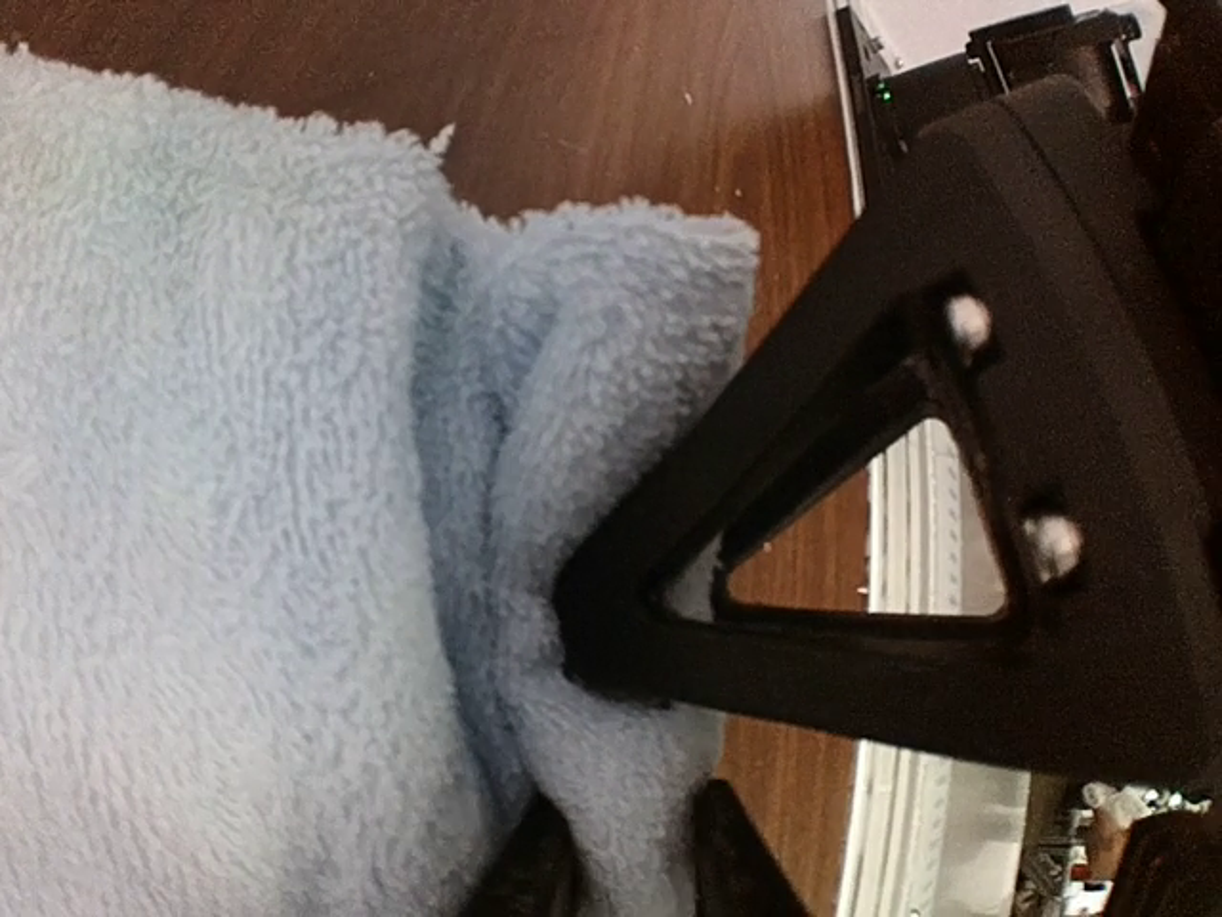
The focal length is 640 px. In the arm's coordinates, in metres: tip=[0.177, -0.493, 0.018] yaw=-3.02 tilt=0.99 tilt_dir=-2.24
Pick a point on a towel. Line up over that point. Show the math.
Towel: pixel (325, 411)
Spot straight below the gripper: (633, 811)
Error right in the picture ≈ -0.051 m
Error up in the picture ≈ 0.056 m
Picture right, in the arm's axes = (cos(yaw), sin(yaw)) = (cos(-3.02), sin(-3.02)) = (-0.993, -0.121)
Picture up, in the arm's axes = (-sin(yaw), cos(yaw)) = (0.121, -0.993)
Move = error right × picture right + error up × picture up = -0.051 × (-0.993, -0.121) + 0.056 × (0.121, -0.993) = (0.057, -0.049) m
New position = tip + move = (0.177, -0.493) + (0.057, -0.049) = (0.234, -0.542) m
Distance to move = √(0.057² + (-0.049)²) = 0.075 m
Lined up already (within 0.02 m)? 0.075 ≥ 0.02, so no
